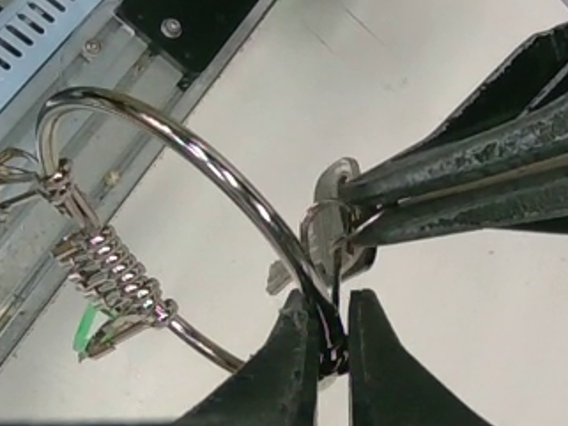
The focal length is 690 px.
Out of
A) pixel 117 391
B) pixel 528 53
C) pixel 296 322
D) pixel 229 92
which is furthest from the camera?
pixel 229 92

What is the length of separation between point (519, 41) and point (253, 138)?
12.23 inches

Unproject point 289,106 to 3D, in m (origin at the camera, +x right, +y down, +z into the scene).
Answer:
(0.005, -0.080, 0.523)

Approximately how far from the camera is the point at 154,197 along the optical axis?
0.464 m

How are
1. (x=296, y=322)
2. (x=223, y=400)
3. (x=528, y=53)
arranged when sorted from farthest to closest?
(x=528, y=53)
(x=296, y=322)
(x=223, y=400)

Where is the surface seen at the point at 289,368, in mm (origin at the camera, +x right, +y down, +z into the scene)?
(1, 22, 98)

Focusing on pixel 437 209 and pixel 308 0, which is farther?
pixel 308 0

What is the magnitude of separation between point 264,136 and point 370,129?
0.310 feet

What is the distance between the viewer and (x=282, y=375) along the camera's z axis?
3.75 inches

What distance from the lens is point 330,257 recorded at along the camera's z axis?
142mm

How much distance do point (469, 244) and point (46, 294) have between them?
1.107 feet

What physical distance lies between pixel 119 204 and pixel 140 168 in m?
0.028

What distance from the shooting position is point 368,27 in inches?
22.51

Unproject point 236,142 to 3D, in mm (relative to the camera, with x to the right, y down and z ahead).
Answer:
(-33, -50, 497)

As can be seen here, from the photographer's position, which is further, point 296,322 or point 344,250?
point 344,250

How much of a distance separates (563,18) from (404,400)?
2.294ft

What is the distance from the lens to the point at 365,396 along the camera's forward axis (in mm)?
87

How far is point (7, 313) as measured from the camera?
415 millimetres

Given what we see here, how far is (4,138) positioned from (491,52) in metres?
0.427

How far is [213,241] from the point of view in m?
0.476

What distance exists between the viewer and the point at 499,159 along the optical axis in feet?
0.411

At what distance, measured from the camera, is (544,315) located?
1.972 feet

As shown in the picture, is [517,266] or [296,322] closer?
[296,322]
